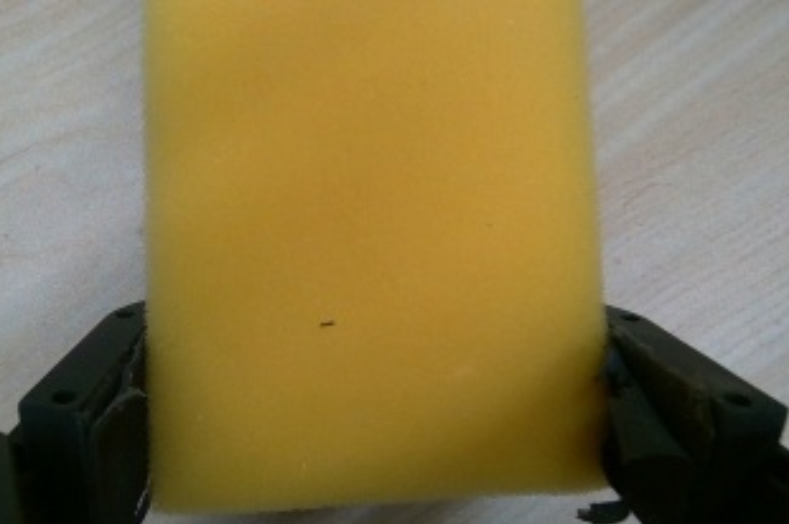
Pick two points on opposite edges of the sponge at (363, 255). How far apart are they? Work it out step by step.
Real span ≈ 6.8 cm
Edges: (146, 255), (596, 255)
Span in the image = 596 - 146 = 450 px
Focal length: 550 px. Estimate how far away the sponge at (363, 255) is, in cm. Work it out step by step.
Distance from the camera = focal length · real span / span in the image = 550 · 6.8 / 450 = 8.3 cm
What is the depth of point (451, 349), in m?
0.078
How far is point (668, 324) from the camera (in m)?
0.117
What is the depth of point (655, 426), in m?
0.073
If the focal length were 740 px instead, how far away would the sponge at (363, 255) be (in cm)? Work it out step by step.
Distance from the camera = focal length · real span / span in the image = 740 · 6.8 / 450 = 11.2 cm
